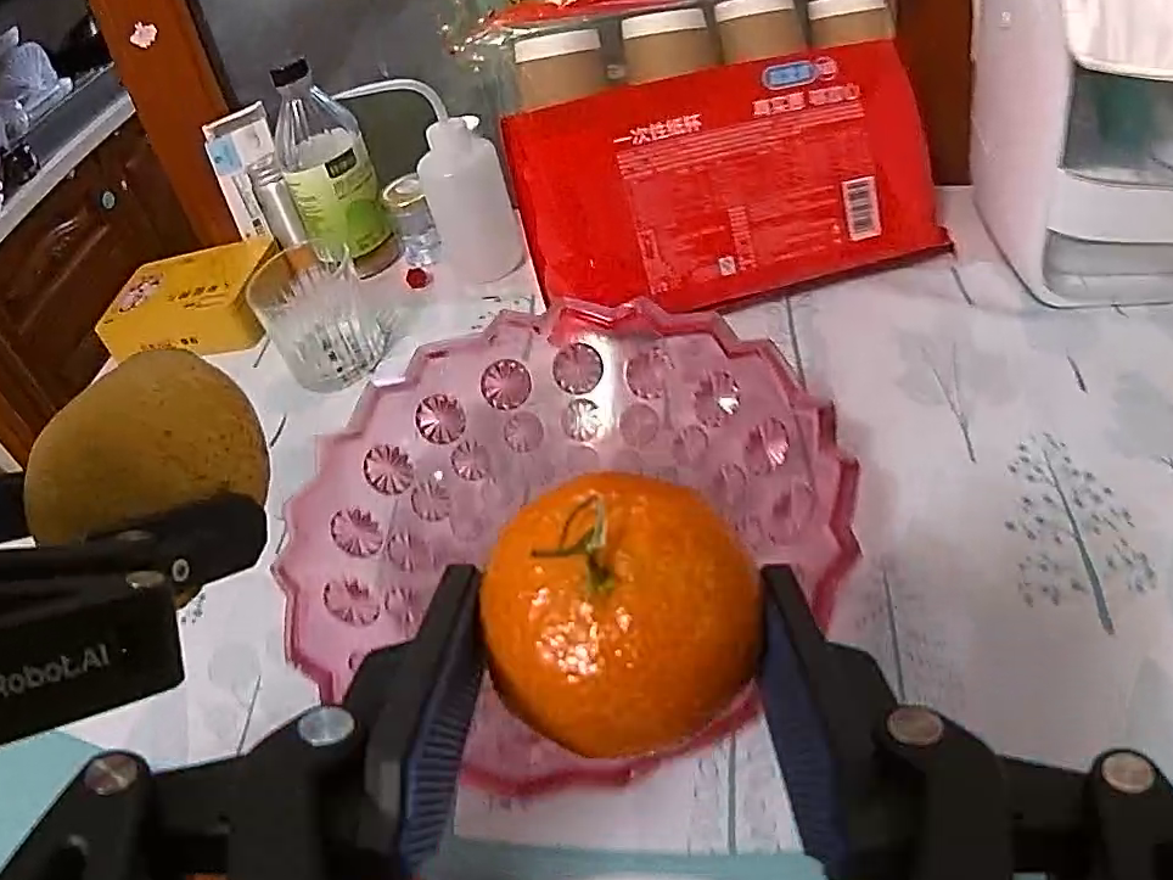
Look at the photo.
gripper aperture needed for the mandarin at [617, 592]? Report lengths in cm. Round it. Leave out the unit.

4

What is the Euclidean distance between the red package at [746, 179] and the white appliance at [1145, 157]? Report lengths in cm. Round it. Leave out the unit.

27

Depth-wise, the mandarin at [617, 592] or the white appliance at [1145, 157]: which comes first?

mandarin

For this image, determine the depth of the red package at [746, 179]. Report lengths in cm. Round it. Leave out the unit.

45

